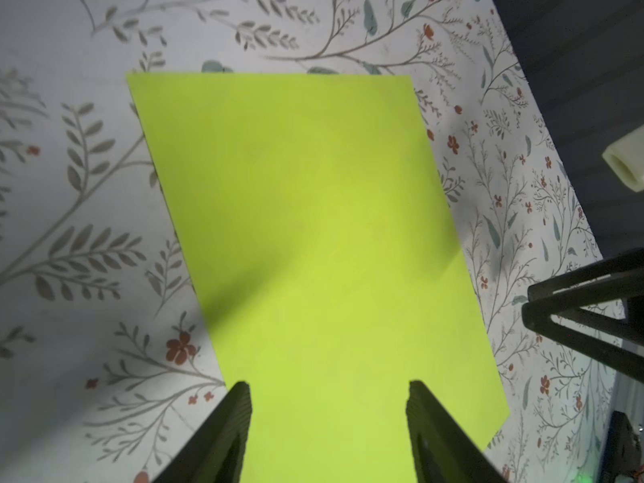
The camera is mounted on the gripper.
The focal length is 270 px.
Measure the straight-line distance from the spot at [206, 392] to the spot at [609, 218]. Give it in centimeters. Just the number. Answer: 60
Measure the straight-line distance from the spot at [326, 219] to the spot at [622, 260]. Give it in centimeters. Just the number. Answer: 21
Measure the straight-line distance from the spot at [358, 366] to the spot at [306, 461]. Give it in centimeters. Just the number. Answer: 6
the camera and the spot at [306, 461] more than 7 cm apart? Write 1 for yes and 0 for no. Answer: 1
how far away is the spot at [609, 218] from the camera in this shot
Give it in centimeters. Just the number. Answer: 42
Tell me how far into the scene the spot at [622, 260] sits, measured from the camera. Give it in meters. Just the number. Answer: 0.19
